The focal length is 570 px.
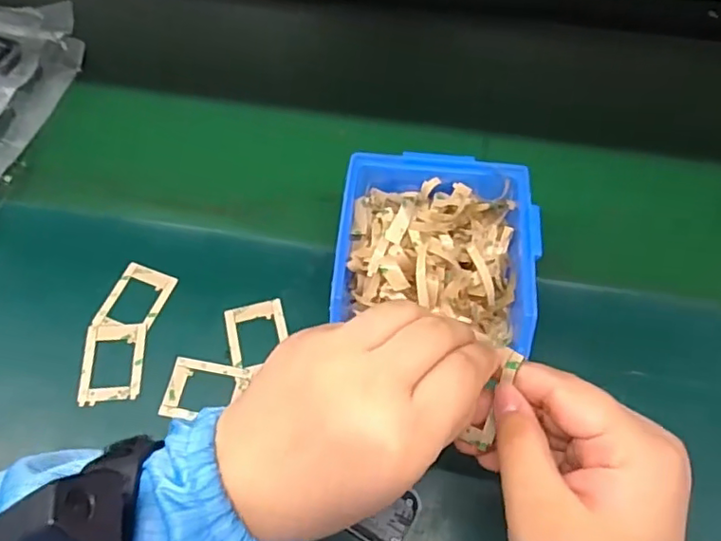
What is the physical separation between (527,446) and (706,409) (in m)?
0.21

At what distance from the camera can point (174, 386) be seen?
38.0cm

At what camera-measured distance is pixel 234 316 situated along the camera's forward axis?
1.317 ft

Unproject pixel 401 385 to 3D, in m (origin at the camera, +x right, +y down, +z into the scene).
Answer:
(0.015, 0.043, 0.214)

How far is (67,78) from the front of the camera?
20.72 inches

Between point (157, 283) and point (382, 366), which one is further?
point (157, 283)

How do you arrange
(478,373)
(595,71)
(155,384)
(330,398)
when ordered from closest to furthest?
1. (330,398)
2. (478,373)
3. (155,384)
4. (595,71)

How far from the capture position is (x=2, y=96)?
0.46 metres

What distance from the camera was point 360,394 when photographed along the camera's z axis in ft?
0.68

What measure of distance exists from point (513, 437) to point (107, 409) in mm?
266

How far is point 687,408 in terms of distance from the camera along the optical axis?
0.38 meters

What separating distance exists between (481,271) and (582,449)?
144 millimetres

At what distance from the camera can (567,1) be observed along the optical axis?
759 millimetres

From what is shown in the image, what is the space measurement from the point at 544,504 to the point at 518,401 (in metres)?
0.05

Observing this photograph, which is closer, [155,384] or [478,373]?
[478,373]

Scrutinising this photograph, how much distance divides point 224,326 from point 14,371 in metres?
0.14

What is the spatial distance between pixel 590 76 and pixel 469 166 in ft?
1.61

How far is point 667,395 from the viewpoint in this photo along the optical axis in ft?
1.28

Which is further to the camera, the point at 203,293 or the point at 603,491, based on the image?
the point at 203,293

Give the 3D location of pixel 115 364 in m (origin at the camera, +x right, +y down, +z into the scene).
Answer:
(-0.165, 0.064, 0.387)

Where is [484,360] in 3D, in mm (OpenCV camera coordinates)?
(52, 37, 240)

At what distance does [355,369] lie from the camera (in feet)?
0.70

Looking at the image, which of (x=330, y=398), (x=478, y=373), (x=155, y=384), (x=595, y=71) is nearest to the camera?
(x=330, y=398)
